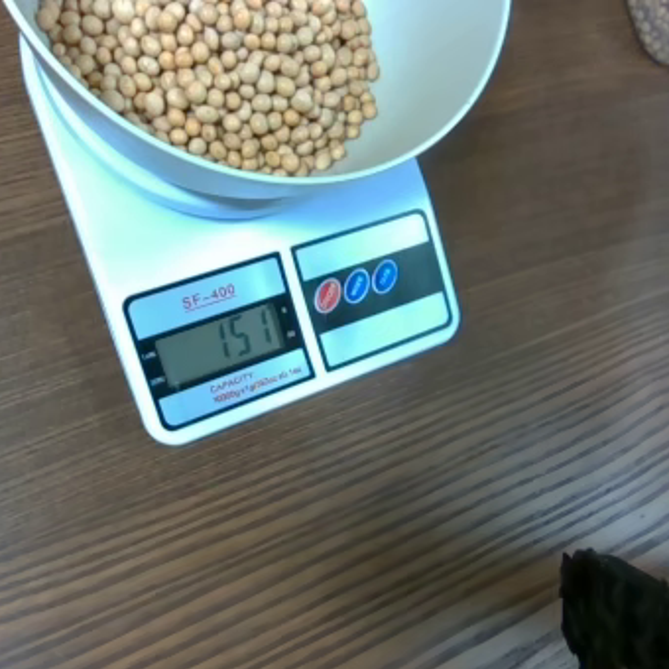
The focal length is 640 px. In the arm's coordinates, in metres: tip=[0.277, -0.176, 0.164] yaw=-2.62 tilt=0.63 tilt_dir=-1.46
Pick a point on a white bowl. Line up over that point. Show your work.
White bowl: pixel (435, 36)
Going straight down, the gripper lands at: (162, 482)
Offset right in the image ≈ 0.087 m
Offset up in the image ≈ 0.166 m
Image right, in the arm's axes = (cos(yaw), sin(yaw)) = (cos(-2.62), sin(-2.62)) = (-0.867, -0.498)
Image up, in the arm's axes = (-sin(yaw), cos(yaw)) = (0.498, -0.867)
Move = offset right × image right + offset up × image up = 0.087 × (-0.867, -0.498) + 0.166 × (0.498, -0.867) = (0.007, -0.187) m
New position = tip + move = (0.277, -0.176) + (0.007, -0.187) = (0.284, -0.363) m
Length of the move = √(0.007² + (-0.187)²) = 0.187 m
Lined up before the move (within 0.02 m)? 0.187 ≥ 0.02, so no
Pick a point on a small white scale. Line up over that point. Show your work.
Small white scale: pixel (274, 304)
Going straight down, the gripper lands at: (162, 482)
Offset right in the image ≈ 0.042 m
Offset up in the image ≈ 0.074 m
Image right, in the arm's axes = (cos(yaw), sin(yaw)) = (cos(-2.62), sin(-2.62)) = (-0.867, -0.498)
Image up, in the arm's axes = (-sin(yaw), cos(yaw)) = (0.498, -0.867)
Move = offset right × image right + offset up × image up = 0.042 × (-0.867, -0.498) + 0.074 × (0.498, -0.867) = (0.000, -0.085) m
New position = tip + move = (0.277, -0.176) + (0.000, -0.085) = (0.277, -0.261) m
Length of the move = √(0.000² + (-0.085)²) = 0.085 m
Lined up before the move (within 0.02 m)? 0.085 ≥ 0.02, so no
